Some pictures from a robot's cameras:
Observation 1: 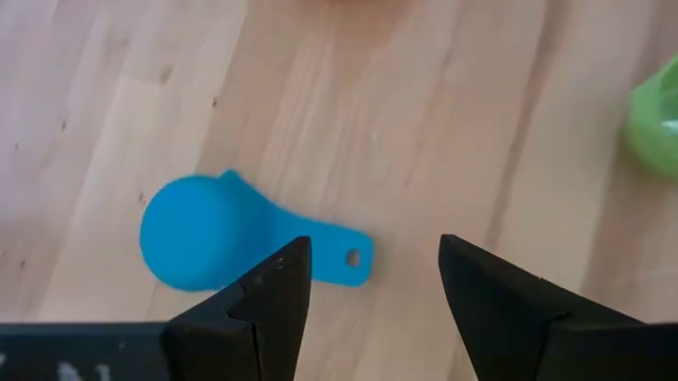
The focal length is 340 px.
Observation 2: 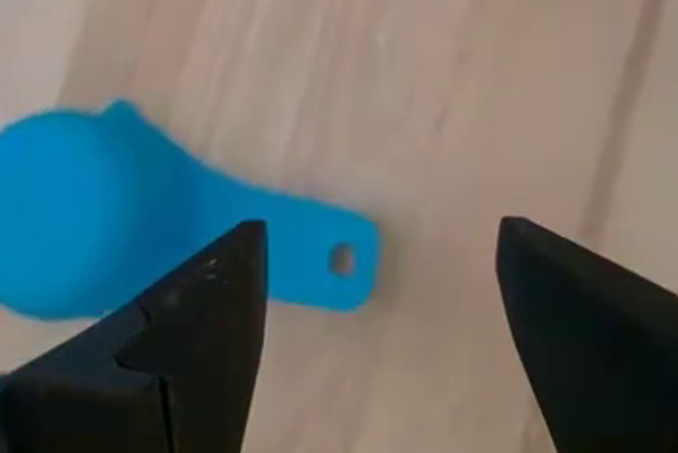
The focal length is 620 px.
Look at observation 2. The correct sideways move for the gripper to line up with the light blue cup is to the left.
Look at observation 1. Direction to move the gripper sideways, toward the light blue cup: left.
